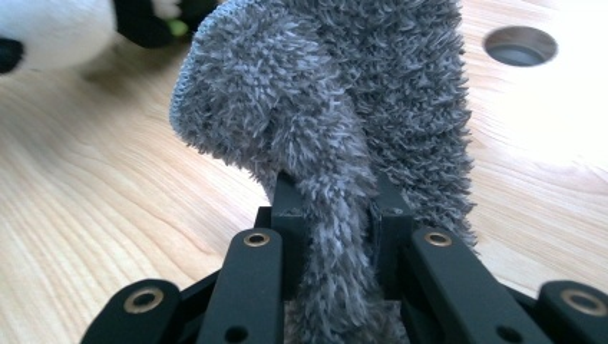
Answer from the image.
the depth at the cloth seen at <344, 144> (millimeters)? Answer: 83 mm.
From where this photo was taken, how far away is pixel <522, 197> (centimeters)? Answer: 17.3 cm.
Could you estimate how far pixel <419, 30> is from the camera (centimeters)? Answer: 9.6 cm.
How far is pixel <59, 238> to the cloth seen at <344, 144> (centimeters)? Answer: 22.3 cm.
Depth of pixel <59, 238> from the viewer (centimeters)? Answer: 20.9 cm.
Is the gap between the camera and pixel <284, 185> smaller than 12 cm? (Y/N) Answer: Y.
